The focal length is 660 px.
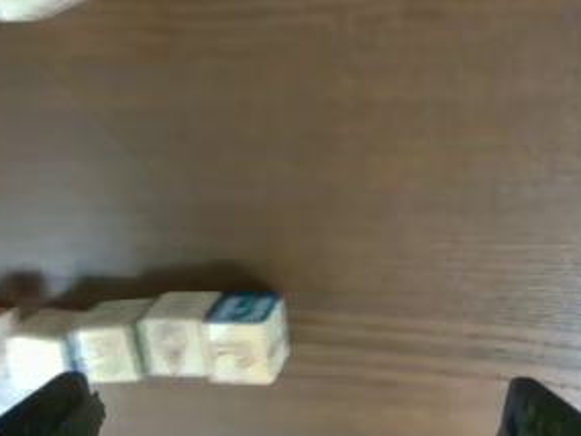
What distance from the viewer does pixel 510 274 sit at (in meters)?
0.293

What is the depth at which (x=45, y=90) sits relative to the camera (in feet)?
1.043

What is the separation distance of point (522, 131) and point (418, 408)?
142 millimetres

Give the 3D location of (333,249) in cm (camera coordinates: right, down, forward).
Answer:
(2.0, 1.4, 30.9)

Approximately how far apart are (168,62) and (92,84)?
4.1 cm

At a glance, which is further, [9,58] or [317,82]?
[9,58]

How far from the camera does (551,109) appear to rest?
26.6cm

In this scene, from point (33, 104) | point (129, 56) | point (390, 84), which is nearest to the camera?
point (390, 84)

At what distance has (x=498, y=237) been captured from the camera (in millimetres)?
289

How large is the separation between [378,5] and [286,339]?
0.530 ft

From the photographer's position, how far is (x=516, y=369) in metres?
0.307

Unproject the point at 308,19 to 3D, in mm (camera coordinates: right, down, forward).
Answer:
(8, -85, 277)

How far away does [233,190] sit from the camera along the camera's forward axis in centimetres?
31.1

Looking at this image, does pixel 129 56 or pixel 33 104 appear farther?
pixel 33 104

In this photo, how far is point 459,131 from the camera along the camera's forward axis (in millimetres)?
278

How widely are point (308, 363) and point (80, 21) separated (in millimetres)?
197

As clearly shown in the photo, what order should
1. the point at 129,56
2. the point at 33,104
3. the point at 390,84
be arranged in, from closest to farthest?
the point at 390,84
the point at 129,56
the point at 33,104

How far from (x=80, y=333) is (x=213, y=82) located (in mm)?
135

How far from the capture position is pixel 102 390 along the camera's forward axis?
14.50 inches

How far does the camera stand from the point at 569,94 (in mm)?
263

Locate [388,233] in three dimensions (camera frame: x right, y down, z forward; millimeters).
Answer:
(44, 6, 300)

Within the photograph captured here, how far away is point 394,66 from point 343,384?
0.156 m
